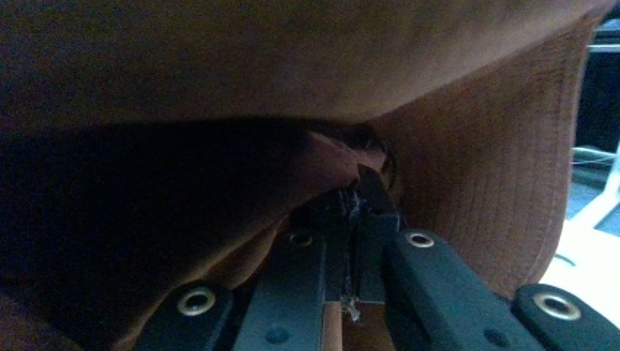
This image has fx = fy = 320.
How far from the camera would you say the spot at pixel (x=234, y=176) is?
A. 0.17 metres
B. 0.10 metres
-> B
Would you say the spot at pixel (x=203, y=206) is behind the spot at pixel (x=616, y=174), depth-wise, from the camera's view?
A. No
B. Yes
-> A
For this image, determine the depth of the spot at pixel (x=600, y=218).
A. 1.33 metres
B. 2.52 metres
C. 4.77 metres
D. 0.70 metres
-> A
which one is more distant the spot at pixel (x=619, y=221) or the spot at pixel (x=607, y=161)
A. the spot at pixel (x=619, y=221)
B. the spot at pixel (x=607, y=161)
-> B
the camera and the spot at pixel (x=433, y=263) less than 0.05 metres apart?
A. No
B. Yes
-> A
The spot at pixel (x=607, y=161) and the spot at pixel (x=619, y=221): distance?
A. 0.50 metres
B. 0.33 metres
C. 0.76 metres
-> A
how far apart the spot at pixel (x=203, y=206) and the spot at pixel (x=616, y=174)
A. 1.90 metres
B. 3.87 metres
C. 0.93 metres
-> A
